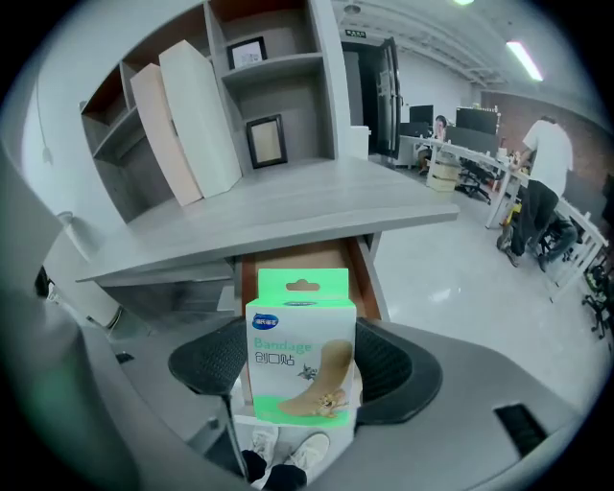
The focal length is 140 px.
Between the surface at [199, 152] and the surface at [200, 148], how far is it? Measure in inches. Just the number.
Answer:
0.4
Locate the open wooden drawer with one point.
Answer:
[298, 262]
